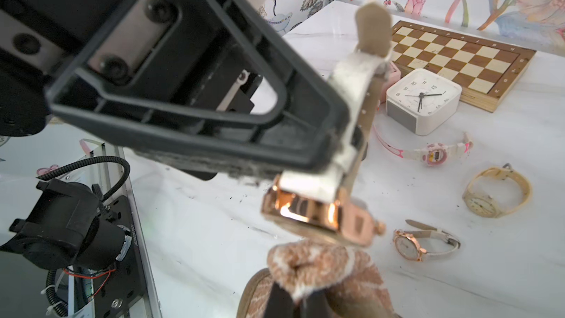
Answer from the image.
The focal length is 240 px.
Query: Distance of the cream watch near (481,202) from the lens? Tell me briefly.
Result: Around 28.8 cm.
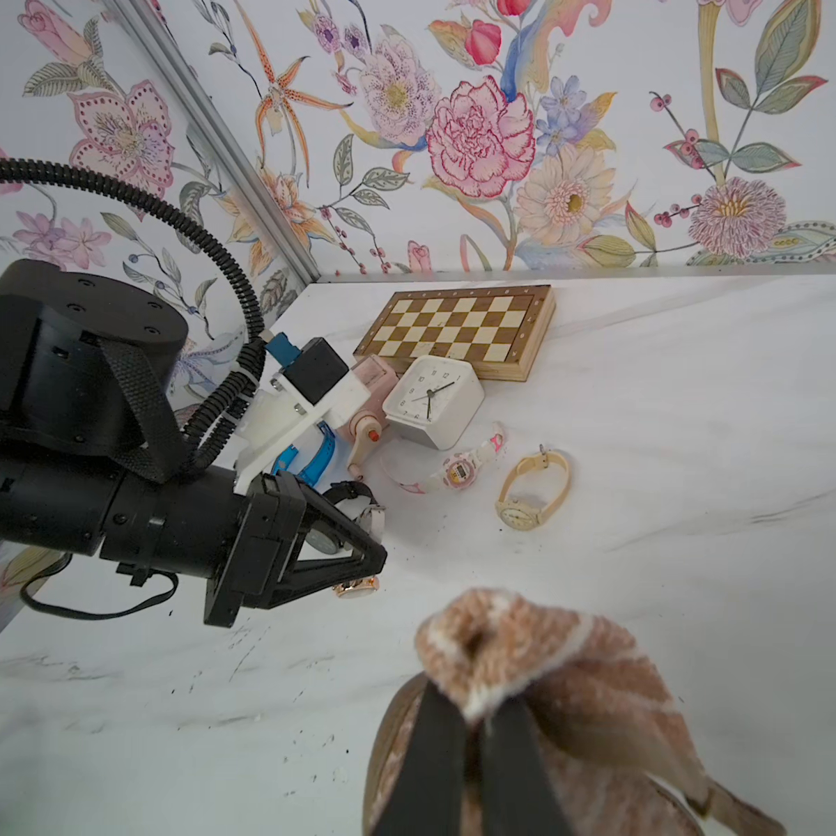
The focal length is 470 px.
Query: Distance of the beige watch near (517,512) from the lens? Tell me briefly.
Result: Around 40.0 cm.
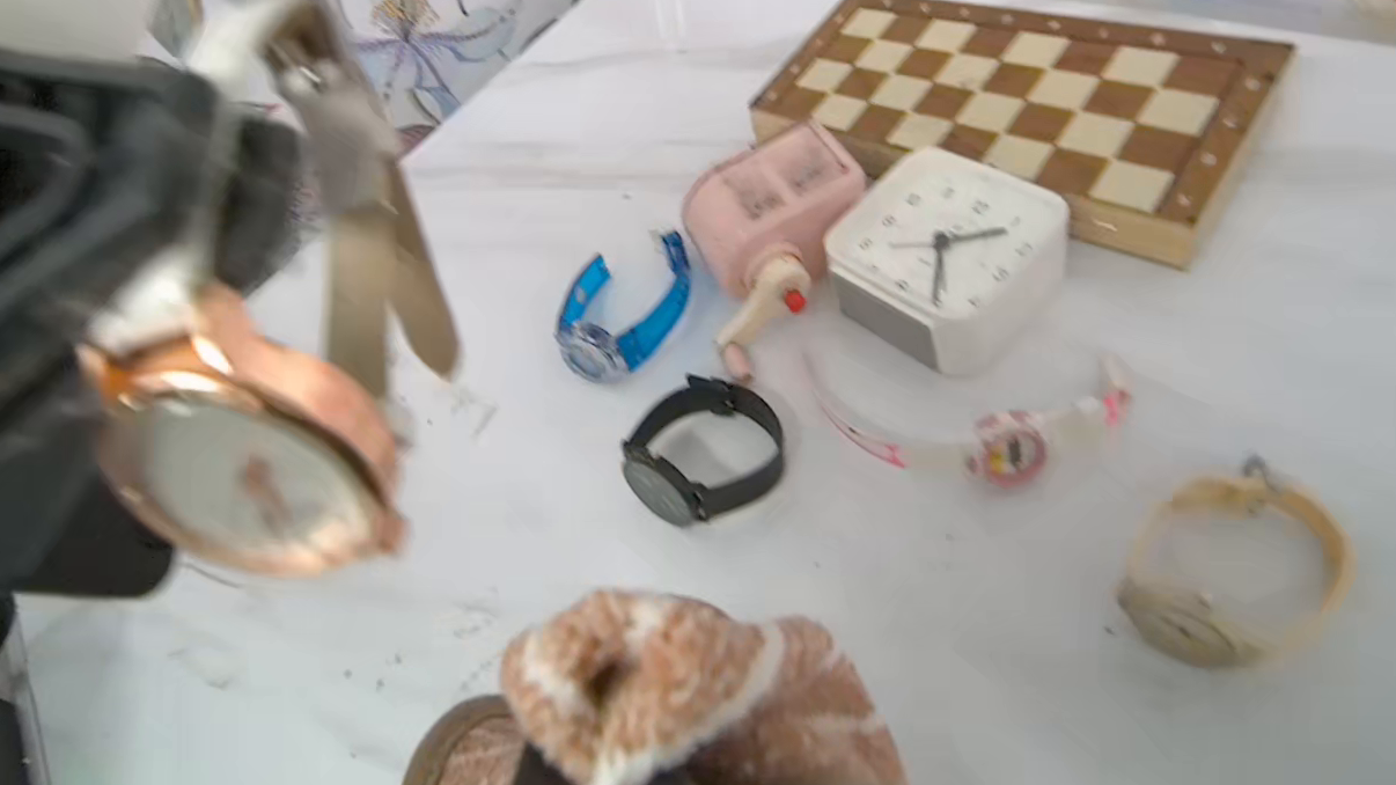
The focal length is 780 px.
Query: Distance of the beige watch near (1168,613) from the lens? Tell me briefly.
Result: Around 26.9 cm.
